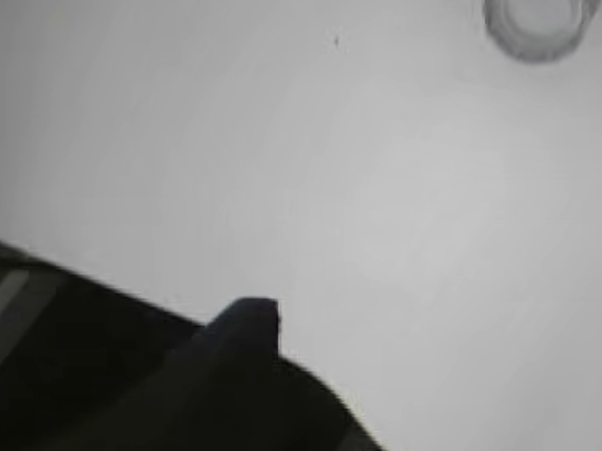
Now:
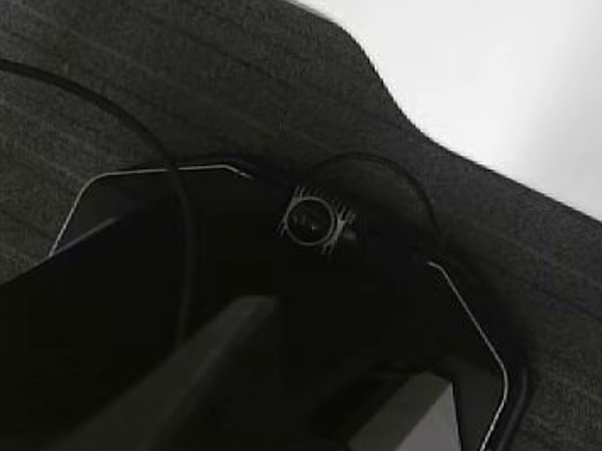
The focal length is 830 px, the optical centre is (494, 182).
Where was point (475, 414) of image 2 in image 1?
hidden
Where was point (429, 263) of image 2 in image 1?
hidden
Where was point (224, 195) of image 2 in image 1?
hidden
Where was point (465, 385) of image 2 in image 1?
hidden
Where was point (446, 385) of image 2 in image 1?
hidden
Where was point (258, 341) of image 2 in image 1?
on the gripper
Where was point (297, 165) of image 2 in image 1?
hidden
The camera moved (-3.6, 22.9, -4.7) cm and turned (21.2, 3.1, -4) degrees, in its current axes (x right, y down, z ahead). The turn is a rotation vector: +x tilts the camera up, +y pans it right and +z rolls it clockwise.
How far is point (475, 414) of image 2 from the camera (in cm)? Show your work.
Match in image 1: hidden, so can't triangulate
Estimated depth ≈ 84.1 cm
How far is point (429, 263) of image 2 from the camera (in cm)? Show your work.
Match in image 1: hidden, so can't triangulate
Estimated depth ≈ 85.6 cm
